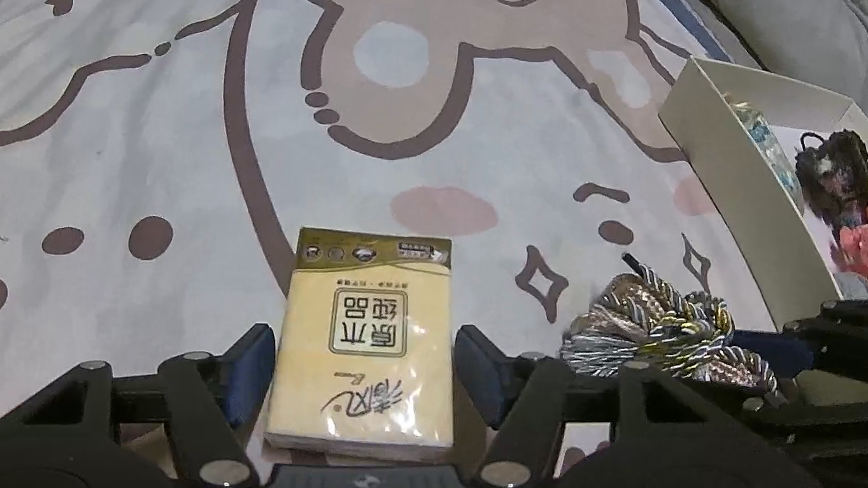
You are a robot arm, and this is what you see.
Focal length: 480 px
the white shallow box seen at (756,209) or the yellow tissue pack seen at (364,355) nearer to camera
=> The yellow tissue pack
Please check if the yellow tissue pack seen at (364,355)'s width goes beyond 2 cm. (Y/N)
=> Y
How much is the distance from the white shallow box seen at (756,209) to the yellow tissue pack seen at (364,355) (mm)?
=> 224 mm
